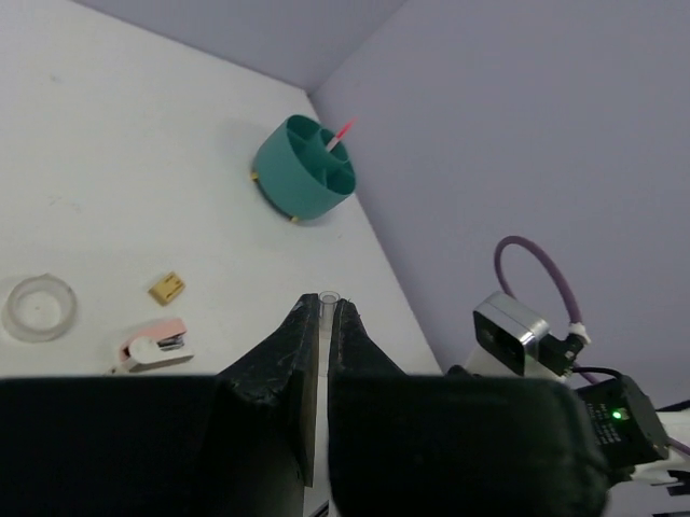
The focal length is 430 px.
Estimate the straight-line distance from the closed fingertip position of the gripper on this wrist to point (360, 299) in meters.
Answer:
0.555

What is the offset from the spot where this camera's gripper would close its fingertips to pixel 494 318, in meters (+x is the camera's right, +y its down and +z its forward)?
(0.099, 0.018, 0.113)

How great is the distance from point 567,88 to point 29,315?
2.496 ft

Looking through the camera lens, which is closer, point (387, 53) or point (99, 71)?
point (99, 71)

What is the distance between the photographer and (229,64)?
75.0cm

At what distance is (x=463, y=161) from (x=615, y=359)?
1.356ft

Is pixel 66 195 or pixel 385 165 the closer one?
pixel 66 195

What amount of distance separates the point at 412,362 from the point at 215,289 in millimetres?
379

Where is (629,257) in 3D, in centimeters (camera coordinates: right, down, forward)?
(43.2, -0.7, 63.8)

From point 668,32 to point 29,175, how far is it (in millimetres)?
815

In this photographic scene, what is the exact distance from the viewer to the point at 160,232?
1.559 feet

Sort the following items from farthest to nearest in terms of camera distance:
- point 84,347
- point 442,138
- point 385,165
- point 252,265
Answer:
point 385,165
point 442,138
point 252,265
point 84,347

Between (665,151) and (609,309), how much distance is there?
9.66 inches

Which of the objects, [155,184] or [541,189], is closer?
[155,184]

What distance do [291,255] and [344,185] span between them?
0.467 ft

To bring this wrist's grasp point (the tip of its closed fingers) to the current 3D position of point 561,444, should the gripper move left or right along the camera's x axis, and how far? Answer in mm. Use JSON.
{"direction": "right", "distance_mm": 22}

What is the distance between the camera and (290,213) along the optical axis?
64.2 centimetres

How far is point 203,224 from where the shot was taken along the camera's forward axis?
1.731ft

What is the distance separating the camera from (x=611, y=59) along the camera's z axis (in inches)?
24.82

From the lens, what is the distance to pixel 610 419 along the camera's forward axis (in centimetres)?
28.0

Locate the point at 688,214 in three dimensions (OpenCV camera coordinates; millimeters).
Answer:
(486, -67, 593)

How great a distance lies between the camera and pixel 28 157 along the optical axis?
0.404 m

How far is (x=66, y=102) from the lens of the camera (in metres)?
0.463

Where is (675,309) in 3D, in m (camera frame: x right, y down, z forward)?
(0.482, 0.069, 0.610)

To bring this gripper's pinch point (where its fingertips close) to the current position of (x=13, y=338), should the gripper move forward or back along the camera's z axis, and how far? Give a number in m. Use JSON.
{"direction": "forward", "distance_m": 0.179}

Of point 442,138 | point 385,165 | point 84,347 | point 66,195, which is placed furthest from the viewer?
point 385,165

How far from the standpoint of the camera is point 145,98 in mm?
556
